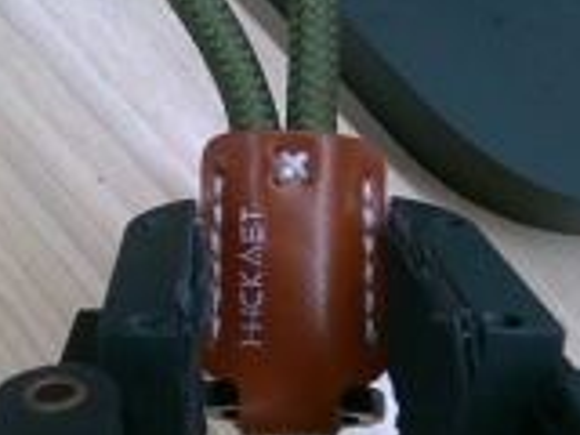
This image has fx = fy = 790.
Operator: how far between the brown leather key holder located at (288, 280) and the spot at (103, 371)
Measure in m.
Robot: 0.03 meters
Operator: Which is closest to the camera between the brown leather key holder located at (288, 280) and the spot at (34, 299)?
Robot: the brown leather key holder located at (288, 280)
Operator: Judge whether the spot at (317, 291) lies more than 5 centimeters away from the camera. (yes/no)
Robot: yes
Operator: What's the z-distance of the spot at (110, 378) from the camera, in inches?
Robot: 3 inches
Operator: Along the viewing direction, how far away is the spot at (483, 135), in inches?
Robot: 9 inches
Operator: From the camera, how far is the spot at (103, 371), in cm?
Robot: 7 centimeters
